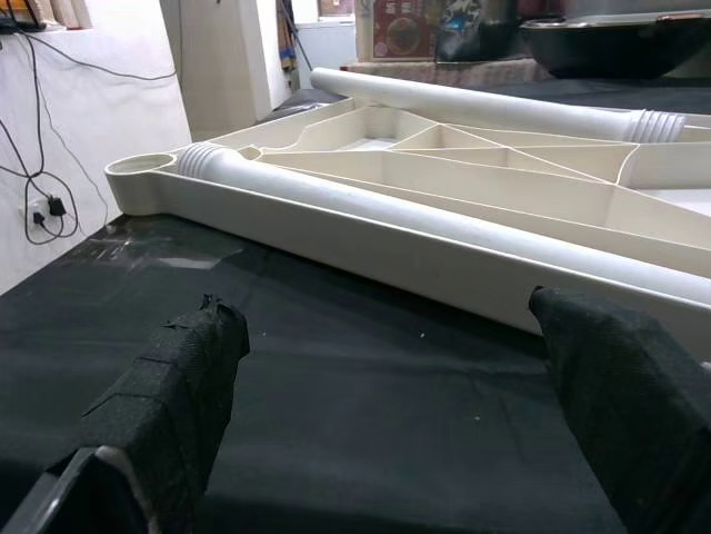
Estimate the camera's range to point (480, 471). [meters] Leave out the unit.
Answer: 0.142
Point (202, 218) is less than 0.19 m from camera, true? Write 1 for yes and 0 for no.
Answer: 0
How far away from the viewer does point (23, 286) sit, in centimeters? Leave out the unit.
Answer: 25.2
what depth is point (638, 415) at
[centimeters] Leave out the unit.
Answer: 6.9
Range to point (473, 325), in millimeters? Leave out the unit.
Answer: 202
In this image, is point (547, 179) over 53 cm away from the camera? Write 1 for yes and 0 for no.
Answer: 0
